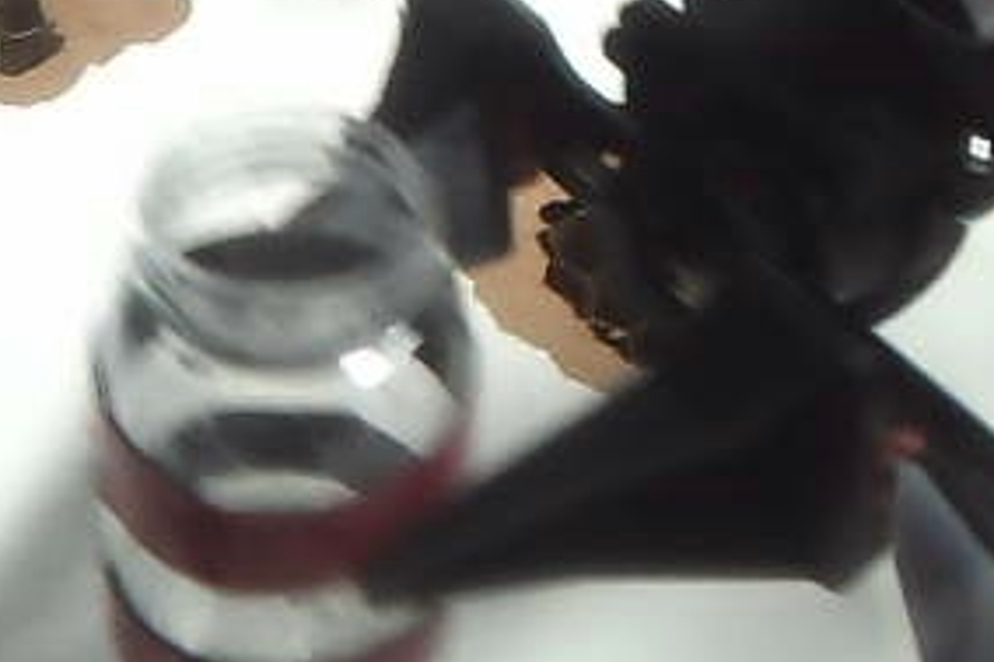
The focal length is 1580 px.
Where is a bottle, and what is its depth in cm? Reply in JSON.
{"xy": [285, 359], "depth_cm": 23.3}
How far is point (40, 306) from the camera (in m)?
0.44
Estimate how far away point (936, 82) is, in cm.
27.3
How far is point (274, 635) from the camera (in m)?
0.26
